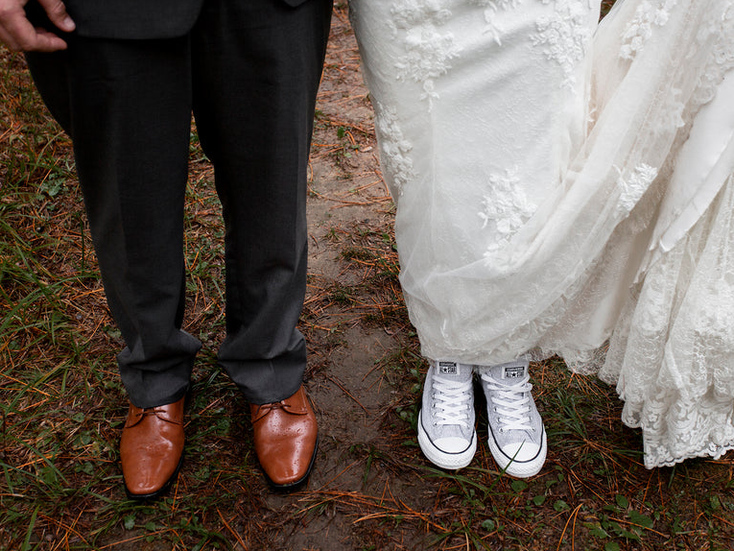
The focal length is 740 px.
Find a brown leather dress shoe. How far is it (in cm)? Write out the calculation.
Location: (286, 440)
Edges: (285, 398), (286, 488)
Span in pixels = sqrt((286 - 285)^2 + (488 - 398)^2) = 90 px
True span: about 15.9 cm
Depth = focal length * true span / span in pixels = 740 * 15.9 / 90 = 130.7 cm
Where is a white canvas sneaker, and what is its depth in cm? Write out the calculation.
Location: (513, 419)
Edges: (501, 365), (526, 477)
Span in pixels = sqrt((526 - 501)^2 + (477 - 365)^2) = 115 px
True span: about 21.1 cm
Depth = focal length * true span / span in pixels = 740 * 21.1 / 115 = 135.8 cm
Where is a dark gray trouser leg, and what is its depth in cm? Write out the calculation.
Location: (131, 192)
Edges: (111, 42), (163, 402)
Span in pixels = sqrt((163 - 111)^2 + (402 - 42)^2) = 364 px
True span: about 50.8 cm
Depth = focal length * true span / span in pixels = 740 * 50.8 / 364 = 103.3 cm
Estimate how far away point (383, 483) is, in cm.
134.2
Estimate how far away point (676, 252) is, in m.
1.110
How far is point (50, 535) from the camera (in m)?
1.252
